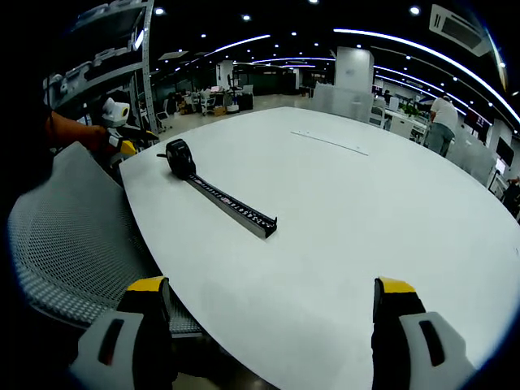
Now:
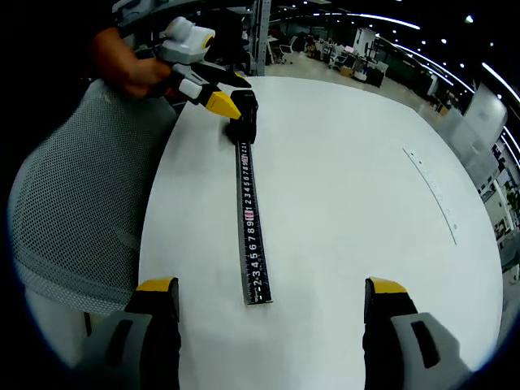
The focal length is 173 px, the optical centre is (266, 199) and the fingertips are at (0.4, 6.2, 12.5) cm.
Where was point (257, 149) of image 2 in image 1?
[204, 176]
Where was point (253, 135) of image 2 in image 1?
[193, 169]
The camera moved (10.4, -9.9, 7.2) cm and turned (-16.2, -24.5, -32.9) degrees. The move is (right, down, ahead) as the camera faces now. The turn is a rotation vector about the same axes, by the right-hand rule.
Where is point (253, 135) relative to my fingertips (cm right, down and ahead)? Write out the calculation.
Match in image 1: (193, 169)
Lens distortion: small
With the camera's turn undone = (193, 169) rotated by (16.2, 24.5, 32.9) degrees = (307, 103)
Parallax in x = 307 − 253 = 54 px
Pixels from centre = 307 − 266 = 41 px
Depth = (focal length × move right − pixels from centre × move ahead) / parallax = (173 × 10.4 − 41 × 7.2) / 54 = (1799.2 − 295.2) / 54 = 1504 / 54 = 27.9 cm
Right of the camera ≈ -2.2 cm
Down from the camera ≈ -11.0 cm
Offset = (right, down, depth) − fingertips = (-2.2, -11.0, 27.9) − (0.4, 6.2, 12.5) = (-2.6, -17.2, 15.4) cm
If I closed now, would that point be between the fingertips? no
